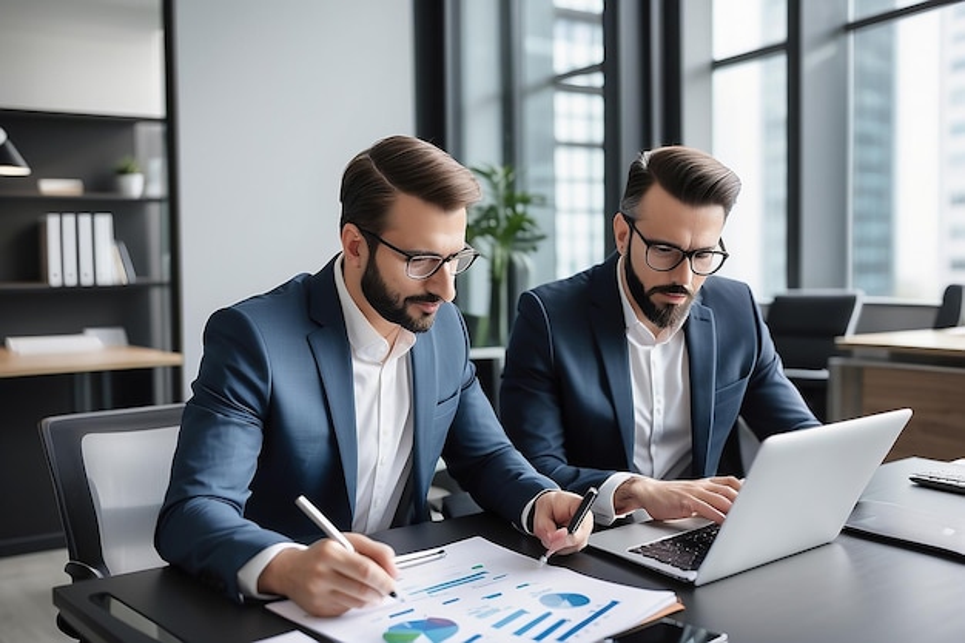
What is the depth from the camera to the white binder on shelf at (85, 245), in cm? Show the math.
Edge pixels: (84, 213), (86, 286)
Actual size across the line of sight ≈ 31.7 cm
Size in pixels = √((86 − 84)² + (286 − 213)²) = 73 px
Focal length ≈ 1000 px
Depth = focal length × actual size / size in pixels = 1000 × 31.7 / 73 = 434.2 cm
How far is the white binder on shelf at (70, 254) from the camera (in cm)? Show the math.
Edge pixels: (68, 213), (70, 286)
Actual size across the line of sight ≈ 31.7 cm
Size in pixels = √((70 − 68)² + (286 − 213)²) = 73 px
Depth = focal length × actual size / size in pixels = 1000 × 31.7 / 73 = 434.2 cm
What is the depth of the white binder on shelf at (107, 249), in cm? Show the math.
Edge pixels: (106, 212), (109, 285)
Actual size across the line of sight ≈ 31.8 cm
Size in pixels = √((109 − 106)² + (285 − 212)²) = 73 px
Depth = focal length × actual size / size in pixels = 1000 × 31.8 / 73 = 435.6 cm
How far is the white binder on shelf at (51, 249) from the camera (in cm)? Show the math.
Edge pixels: (50, 213), (52, 286)
Actual size across the line of sight ≈ 31.5 cm
Size in pixels = √((52 − 50)² + (286 − 213)²) = 73 px
Depth = focal length × actual size / size in pixels = 1000 × 31.5 / 73 = 431.5 cm
